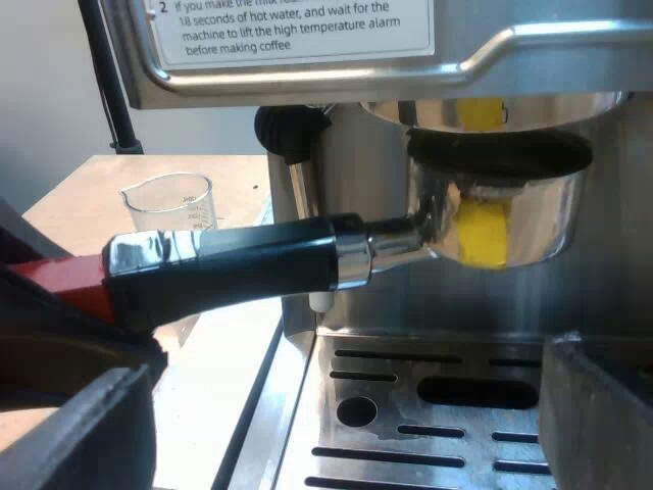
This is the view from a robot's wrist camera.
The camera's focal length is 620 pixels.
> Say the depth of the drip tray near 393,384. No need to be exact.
31 cm
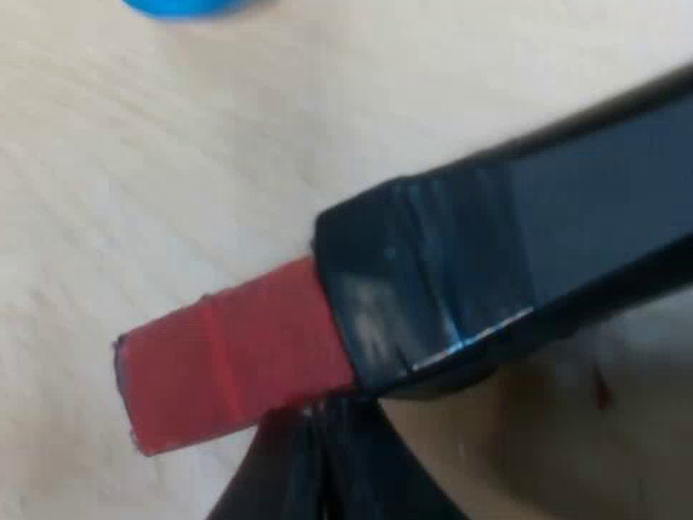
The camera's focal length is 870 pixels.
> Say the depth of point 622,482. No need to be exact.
12 cm
